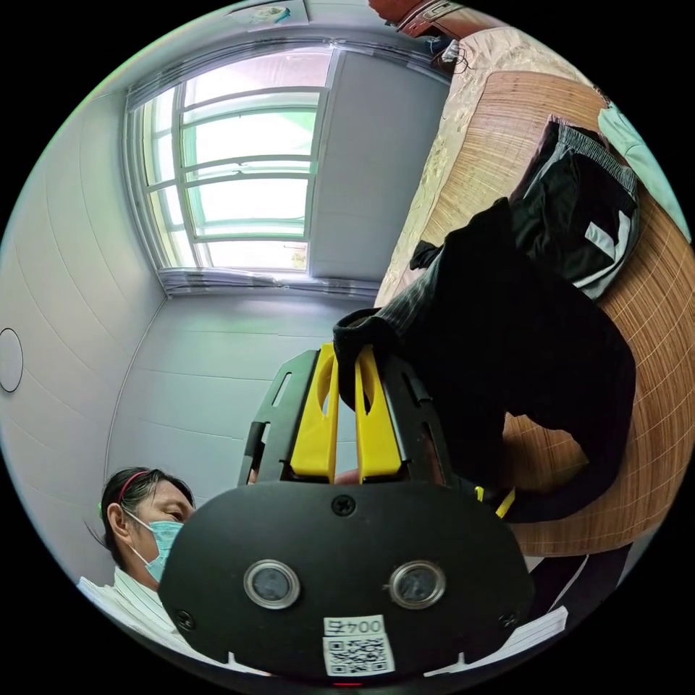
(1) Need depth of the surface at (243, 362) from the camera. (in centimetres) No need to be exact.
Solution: 187 cm from the camera.
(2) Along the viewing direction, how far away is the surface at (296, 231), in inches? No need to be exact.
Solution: Roughly 76 in from the viewpoint.
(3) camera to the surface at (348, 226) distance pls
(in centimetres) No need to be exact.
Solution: Looks like 175 cm.
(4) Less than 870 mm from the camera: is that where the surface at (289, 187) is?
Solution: No
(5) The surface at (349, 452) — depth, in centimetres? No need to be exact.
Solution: That's 156 cm.
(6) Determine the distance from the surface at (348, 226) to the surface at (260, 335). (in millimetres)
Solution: About 1450 mm, straight-line.
